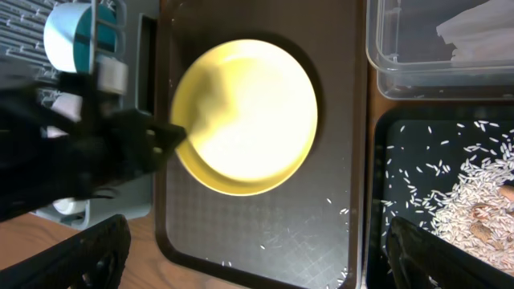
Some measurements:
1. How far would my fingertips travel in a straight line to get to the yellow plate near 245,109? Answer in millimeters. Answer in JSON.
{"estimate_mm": 258}
